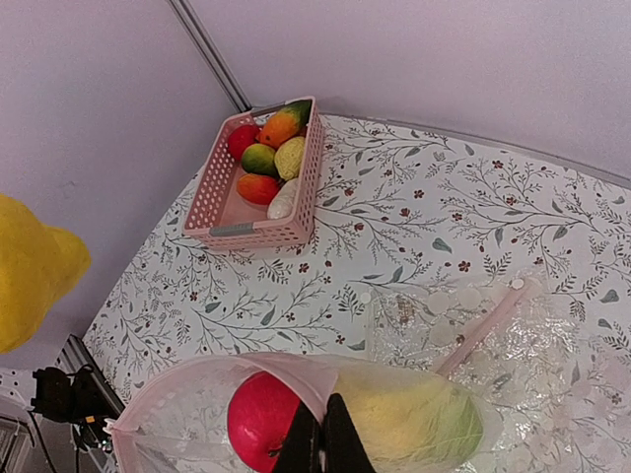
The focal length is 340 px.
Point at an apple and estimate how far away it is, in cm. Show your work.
Position in the image: (244, 135)
Edges: (229, 153), (254, 125)
Apparent span = √((254 - 229)² + (153 - 125)²) = 38 px
Real span ≈ 7.5 cm
Depth = focal length × real span / apparent span = 340 × 7.5 / 38 = 67.1 cm
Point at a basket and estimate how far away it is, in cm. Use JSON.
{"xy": [246, 231], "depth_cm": 48.5}
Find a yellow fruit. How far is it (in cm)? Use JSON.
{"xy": [288, 160], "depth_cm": 55.6}
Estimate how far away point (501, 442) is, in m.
0.291
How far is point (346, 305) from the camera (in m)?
0.454
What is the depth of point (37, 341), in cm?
55.2
